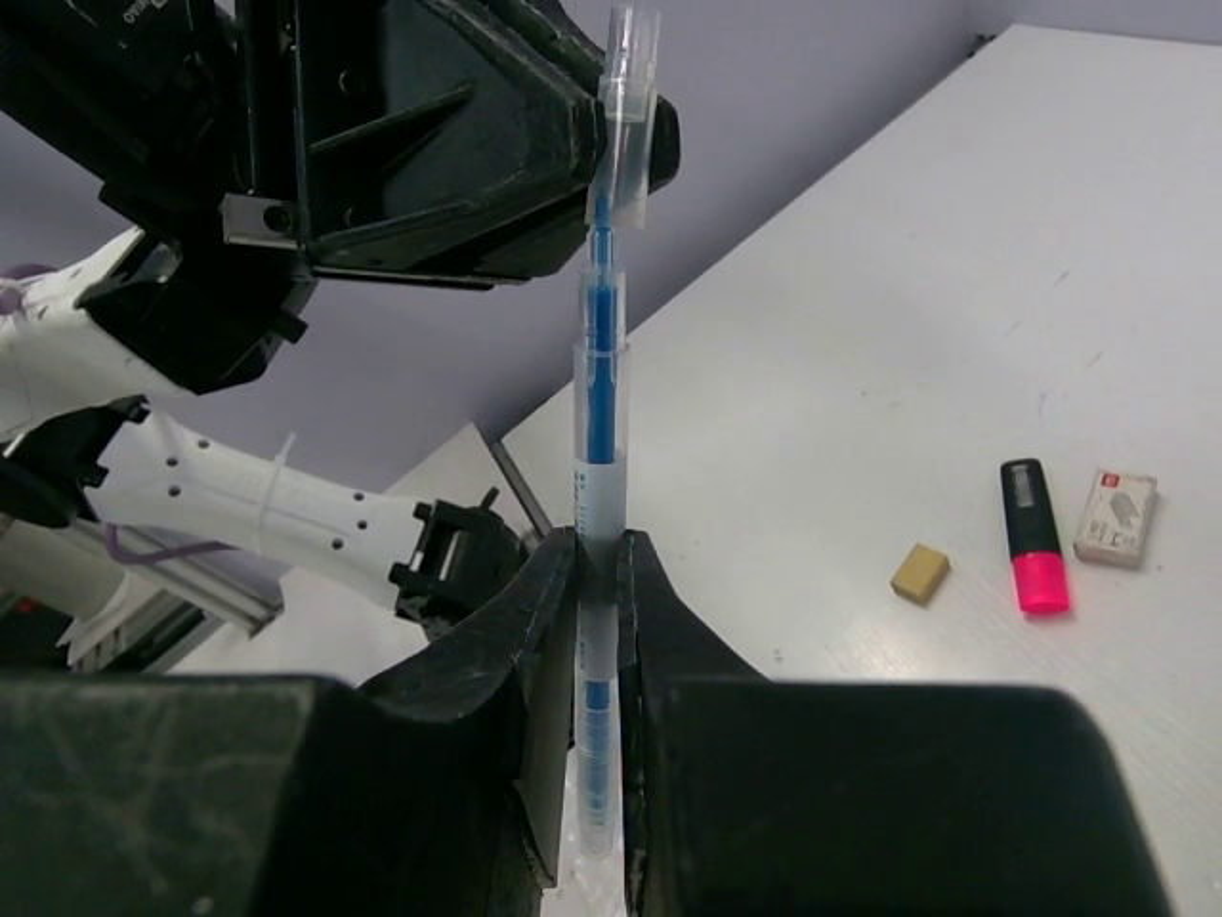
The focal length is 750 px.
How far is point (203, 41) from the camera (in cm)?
21.6
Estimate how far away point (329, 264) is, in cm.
17.0
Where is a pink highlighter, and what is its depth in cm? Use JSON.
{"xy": [1037, 562], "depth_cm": 42.9}
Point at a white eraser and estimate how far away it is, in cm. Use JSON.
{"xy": [1114, 530], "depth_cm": 42.1}
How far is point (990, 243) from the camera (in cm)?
61.6
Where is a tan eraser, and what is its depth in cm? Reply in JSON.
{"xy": [919, 577], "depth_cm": 46.3}
